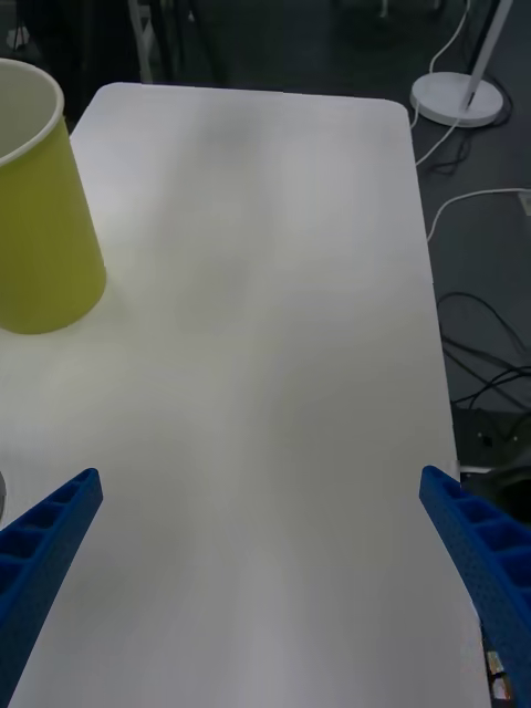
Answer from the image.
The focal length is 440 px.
Input: How far back from the lens is the surface at (x=33, y=444)?
Output: 45.3 cm
Input: Q: distance between the surface at (x=43, y=471) and the surface at (x=33, y=444)?
Output: 3.4 cm
Input: Say how far the surface at (x=301, y=599) is from the surface at (x=302, y=622).
Output: 1.8 cm
